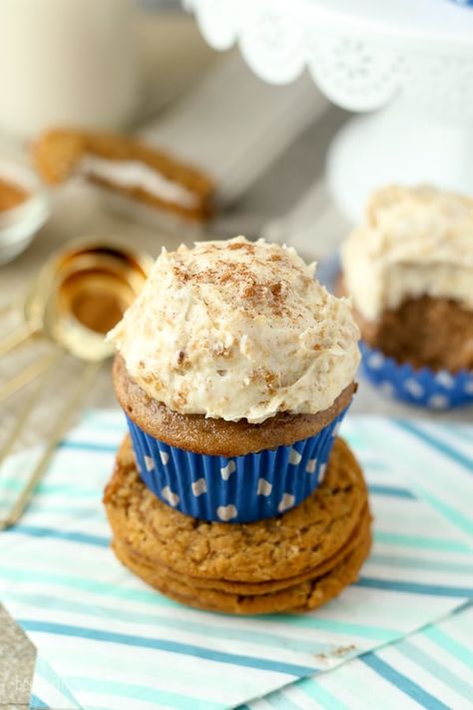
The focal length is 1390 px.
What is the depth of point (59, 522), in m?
0.449
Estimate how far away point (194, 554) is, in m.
0.413
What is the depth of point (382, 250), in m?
0.507
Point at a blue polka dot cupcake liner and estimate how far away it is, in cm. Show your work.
Pixel: (233, 475)
Edge pixels: (141, 477), (322, 473)
Apparent size = √((322 - 141)² + (477 - 473)²) = 181 px
True size ≈ 5.4 cm
Distance = focal length × true size / apparent size = 1390 × 5.4 / 181 = 41.5 cm
